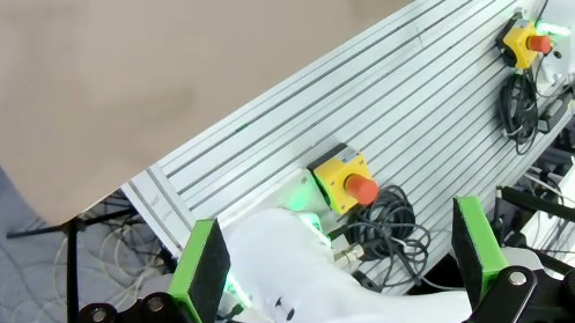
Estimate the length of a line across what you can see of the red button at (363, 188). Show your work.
Actual size ≈ 5.1 cm
Edges: (348, 176), (375, 198)
Size in pixels = √((375 − 348)² + (198 − 176)²) = 35 px
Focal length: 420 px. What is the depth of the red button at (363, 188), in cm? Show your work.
Distance from the camera = focal length × actual size ÷ size in pixels = 420 × 5.1 ÷ 35 = 61.2 cm
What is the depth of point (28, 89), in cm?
30.3
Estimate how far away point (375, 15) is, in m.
0.492
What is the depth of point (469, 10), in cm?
78.1
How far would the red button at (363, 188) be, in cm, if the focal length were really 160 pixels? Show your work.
Distance from the camera = focal length × actual size ÷ size in pixels = 160 × 5.1 ÷ 35 = 23.3 cm
